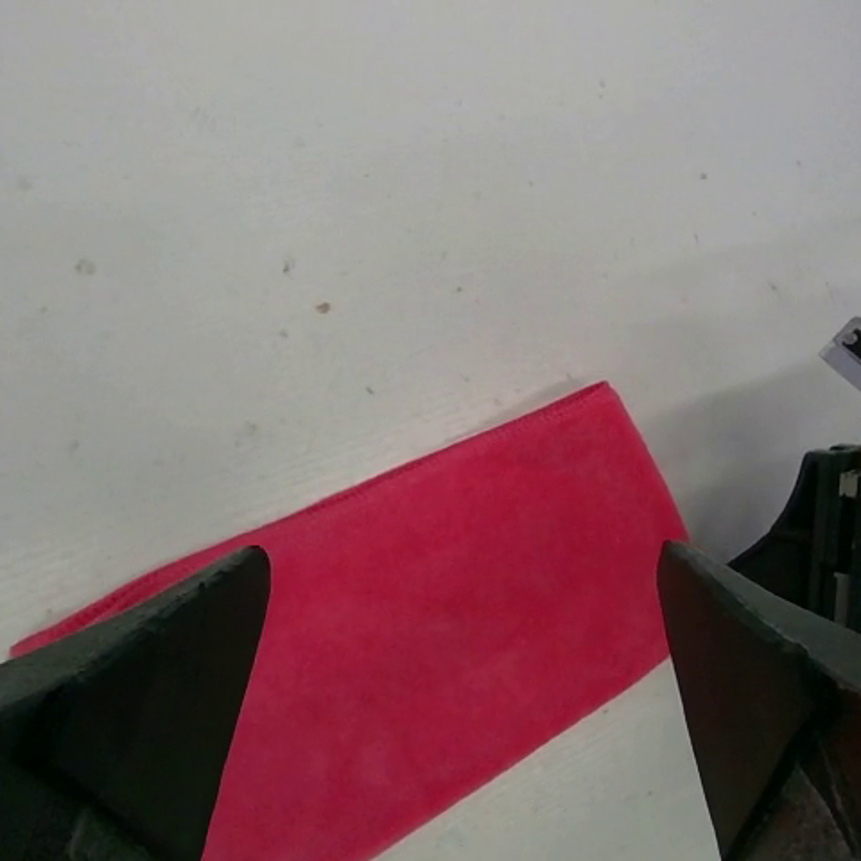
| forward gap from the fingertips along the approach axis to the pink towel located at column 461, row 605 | 8.3 centimetres |
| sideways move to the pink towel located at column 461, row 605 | 1.1 centimetres left |
